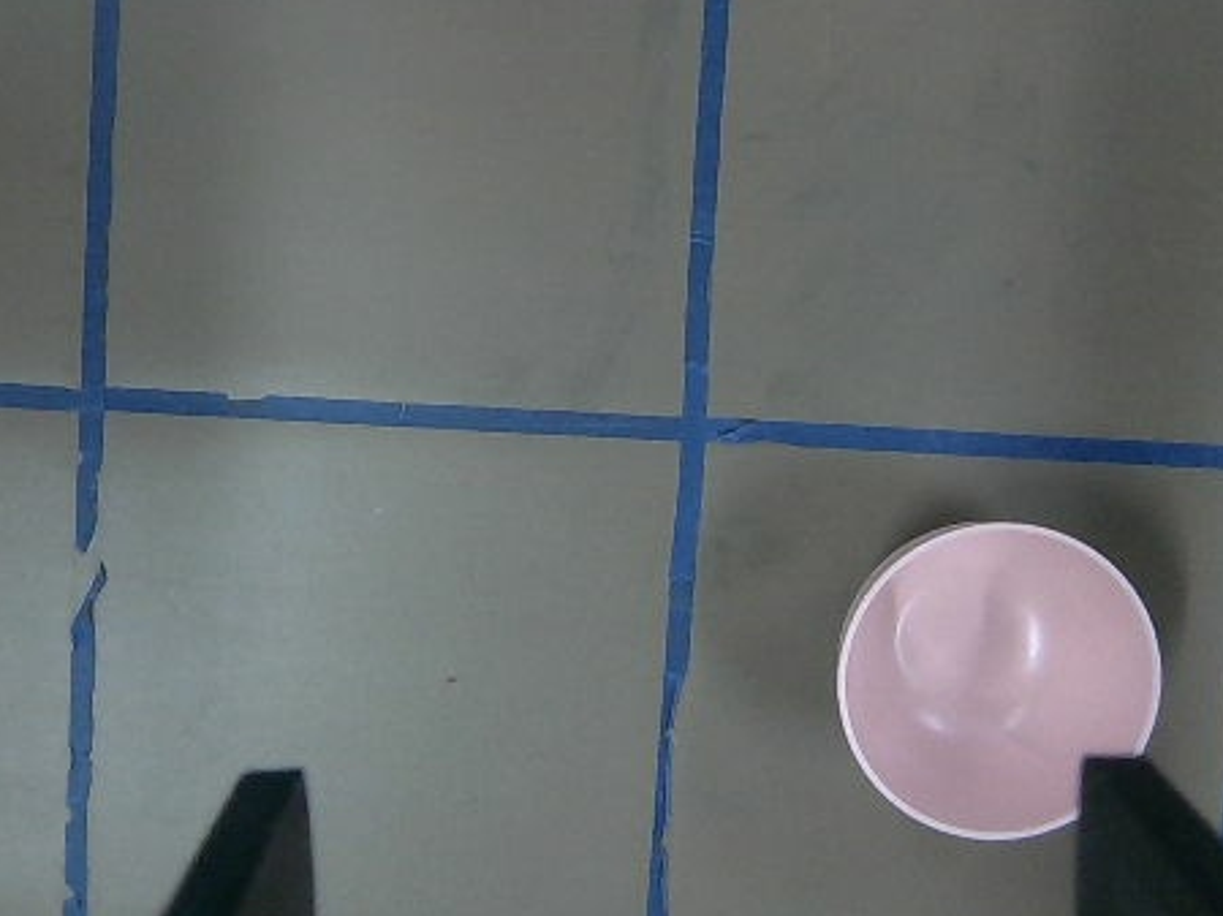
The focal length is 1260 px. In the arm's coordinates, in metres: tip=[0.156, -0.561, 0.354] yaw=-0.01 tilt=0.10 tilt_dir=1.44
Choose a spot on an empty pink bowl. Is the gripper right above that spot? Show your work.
Empty pink bowl: at (996, 678)
Going straight down, the gripper lands at: (620, 478)
Error right in the picture ≈ 0.153 m
Error up in the picture ≈ -0.085 m
Picture right, in the arm's axes = (cos(yaw), sin(yaw)) = (cos(-0.01), sin(-0.01)) = (1.000, -0.010)
Picture up, in the arm's axes = (-sin(yaw), cos(yaw)) = (0.010, 1.000)
Move = error right × picture right + error up × picture up = 0.153 × (1.000, -0.010) + (-0.085) × (0.010, 1.000) = (0.152, -0.087) m
Goal = tip + move = (0.156, -0.561) + (0.152, -0.087) = (0.308, -0.648) m
Distance to move = √(0.152² + (-0.087)²) = 0.175 m
Lined up (within 0.02 m)? 0.175 ≥ 0.02, so no
